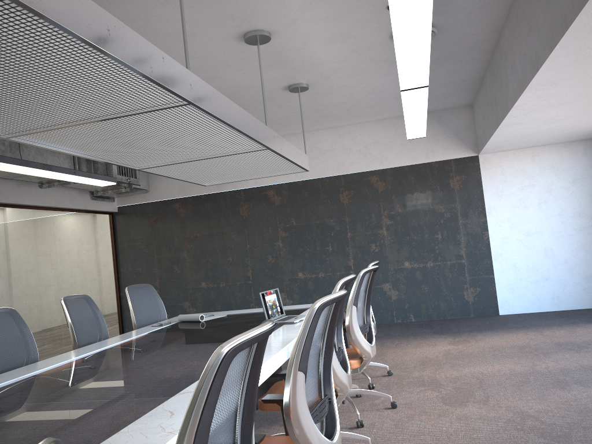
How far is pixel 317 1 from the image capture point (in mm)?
4181

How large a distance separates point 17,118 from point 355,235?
6.19m

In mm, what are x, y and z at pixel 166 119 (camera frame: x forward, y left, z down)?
(3428, 864, -682)

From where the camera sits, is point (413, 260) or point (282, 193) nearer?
point (413, 260)

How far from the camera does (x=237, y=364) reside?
152 centimetres

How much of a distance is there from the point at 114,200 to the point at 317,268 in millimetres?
4008

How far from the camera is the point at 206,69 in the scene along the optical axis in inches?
212

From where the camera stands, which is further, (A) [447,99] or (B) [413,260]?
(B) [413,260]

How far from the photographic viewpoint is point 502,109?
18.8ft

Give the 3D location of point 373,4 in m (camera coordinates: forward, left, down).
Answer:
(4.34, -0.66, -1.84)

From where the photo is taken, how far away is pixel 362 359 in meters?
4.11

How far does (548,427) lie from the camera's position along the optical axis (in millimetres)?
3413

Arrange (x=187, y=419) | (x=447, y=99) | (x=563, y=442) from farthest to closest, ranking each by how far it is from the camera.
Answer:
(x=447, y=99) > (x=563, y=442) > (x=187, y=419)

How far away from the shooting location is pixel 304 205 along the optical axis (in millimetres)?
8806

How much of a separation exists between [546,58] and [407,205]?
4.72 metres

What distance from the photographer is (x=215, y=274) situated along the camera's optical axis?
30.1 feet

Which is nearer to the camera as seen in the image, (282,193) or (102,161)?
(102,161)

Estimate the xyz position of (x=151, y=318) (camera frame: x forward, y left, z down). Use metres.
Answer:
(5.76, 1.62, 1.08)

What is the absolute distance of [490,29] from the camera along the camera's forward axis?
17.0 feet

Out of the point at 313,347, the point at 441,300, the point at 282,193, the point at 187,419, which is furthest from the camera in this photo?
the point at 282,193

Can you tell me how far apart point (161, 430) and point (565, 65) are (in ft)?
12.6

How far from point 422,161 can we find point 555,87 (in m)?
3.83

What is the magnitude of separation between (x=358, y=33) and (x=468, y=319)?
4.94 m
